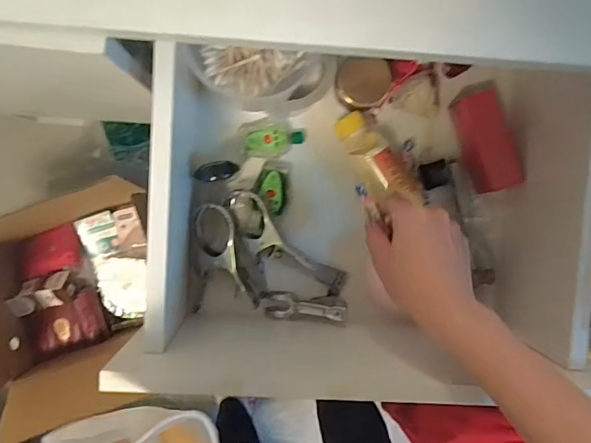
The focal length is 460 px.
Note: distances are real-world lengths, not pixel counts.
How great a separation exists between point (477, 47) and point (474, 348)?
0.657 ft

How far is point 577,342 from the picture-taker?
37.0 cm

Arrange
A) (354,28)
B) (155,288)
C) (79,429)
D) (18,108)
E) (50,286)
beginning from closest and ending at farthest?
1. (79,429)
2. (354,28)
3. (155,288)
4. (50,286)
5. (18,108)

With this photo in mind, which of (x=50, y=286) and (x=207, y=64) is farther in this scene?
(x=50, y=286)

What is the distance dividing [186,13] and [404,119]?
0.265m

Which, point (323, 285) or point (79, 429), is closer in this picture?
point (79, 429)

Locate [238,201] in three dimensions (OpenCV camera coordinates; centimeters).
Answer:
(-5.8, -2.1, 46.6)

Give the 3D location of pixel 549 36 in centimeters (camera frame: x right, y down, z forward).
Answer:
(16.6, -12.1, 30.2)

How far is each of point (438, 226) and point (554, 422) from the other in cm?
14.2

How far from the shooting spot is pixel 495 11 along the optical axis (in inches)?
11.85

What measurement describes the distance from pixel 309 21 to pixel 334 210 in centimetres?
21.5

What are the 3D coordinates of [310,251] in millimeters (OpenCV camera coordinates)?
(15, 31, 479)

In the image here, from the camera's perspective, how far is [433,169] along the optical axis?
469 mm

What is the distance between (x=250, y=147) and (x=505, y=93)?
271mm

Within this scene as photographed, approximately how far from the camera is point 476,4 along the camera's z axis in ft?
0.983

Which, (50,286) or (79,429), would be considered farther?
(50,286)

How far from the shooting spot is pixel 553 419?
10.61 inches

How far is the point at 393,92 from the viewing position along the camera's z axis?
1.532 ft

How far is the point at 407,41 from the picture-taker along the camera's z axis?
31.0 centimetres

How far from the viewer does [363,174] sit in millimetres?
445

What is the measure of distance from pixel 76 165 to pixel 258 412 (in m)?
0.702

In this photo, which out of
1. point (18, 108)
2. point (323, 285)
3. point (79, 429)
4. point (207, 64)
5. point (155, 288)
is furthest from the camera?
point (18, 108)

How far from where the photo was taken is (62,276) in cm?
91.4
